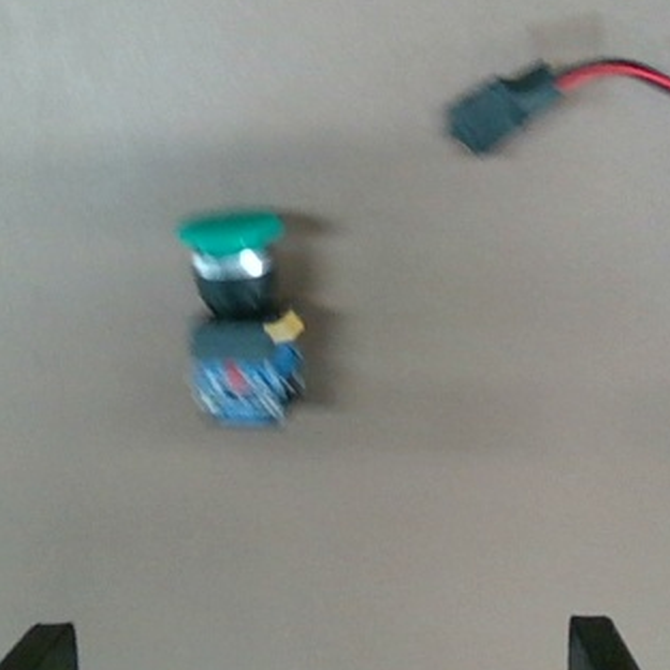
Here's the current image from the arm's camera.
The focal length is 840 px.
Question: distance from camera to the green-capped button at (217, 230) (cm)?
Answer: About 30.3 centimetres.

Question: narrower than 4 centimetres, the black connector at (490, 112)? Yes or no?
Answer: Yes.

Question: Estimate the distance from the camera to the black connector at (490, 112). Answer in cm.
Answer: About 28.1 centimetres.

